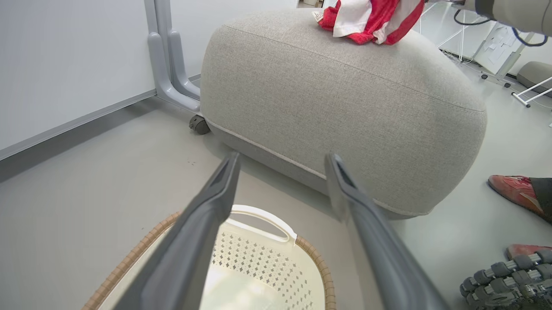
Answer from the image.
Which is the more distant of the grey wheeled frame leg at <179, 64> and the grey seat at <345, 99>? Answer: Farther: the grey wheeled frame leg
